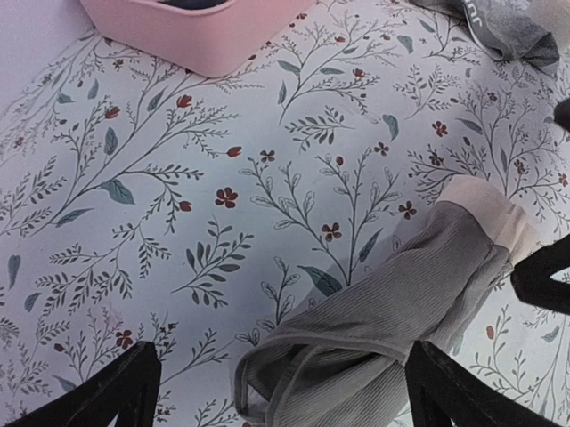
Q1. Which way along the image's horizontal axis does the ribbed grey cloth seen at (327,369) need to go to meet the pink divided tray seen at (212,40)? Select left or right.
(A) left
(B) right
A1. A

Q2. In this photo, would you say the ribbed grey cloth seen at (327,369) is down or up from the pink divided tray seen at (212,40)?
(A) up
(B) down
A2. B

